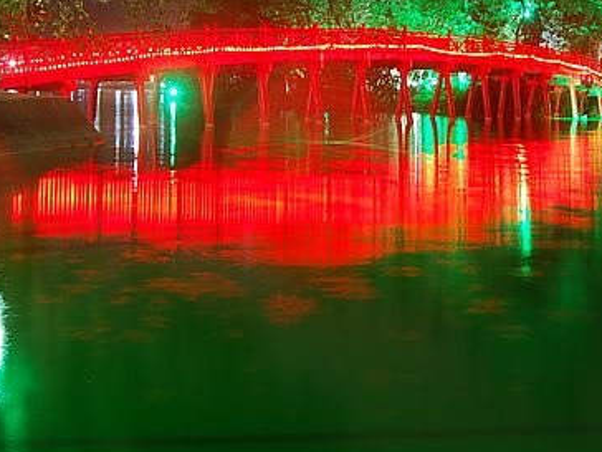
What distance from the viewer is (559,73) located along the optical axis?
53801mm

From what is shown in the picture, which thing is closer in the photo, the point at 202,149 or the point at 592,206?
the point at 592,206

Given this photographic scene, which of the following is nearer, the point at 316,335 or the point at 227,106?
the point at 316,335

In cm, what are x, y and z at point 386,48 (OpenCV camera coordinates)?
(308, -639, 4586)

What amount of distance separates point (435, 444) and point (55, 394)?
267cm

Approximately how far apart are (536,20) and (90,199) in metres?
44.0

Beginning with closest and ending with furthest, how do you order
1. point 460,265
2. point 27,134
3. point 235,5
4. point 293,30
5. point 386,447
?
point 386,447, point 460,265, point 27,134, point 293,30, point 235,5

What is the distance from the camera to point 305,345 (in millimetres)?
10153

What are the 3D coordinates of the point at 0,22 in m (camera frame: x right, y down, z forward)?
(-8.56, -5.80, 36.32)

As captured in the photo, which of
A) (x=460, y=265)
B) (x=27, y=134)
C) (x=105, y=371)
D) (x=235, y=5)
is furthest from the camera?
(x=235, y=5)

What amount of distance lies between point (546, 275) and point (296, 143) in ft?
75.3

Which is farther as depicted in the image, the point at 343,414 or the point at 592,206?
the point at 592,206

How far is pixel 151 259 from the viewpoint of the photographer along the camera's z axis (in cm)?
1427

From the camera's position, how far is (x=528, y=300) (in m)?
12.2

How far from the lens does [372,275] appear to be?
13.4m

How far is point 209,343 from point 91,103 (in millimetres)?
42684

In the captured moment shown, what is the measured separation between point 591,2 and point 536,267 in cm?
712

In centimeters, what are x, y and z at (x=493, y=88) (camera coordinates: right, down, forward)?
(1100, -784, 7251)

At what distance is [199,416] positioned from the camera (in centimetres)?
821

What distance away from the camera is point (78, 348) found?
1006 cm

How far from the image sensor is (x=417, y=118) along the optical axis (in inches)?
2298

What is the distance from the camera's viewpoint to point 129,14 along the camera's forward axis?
3342 centimetres

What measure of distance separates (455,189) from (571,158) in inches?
408
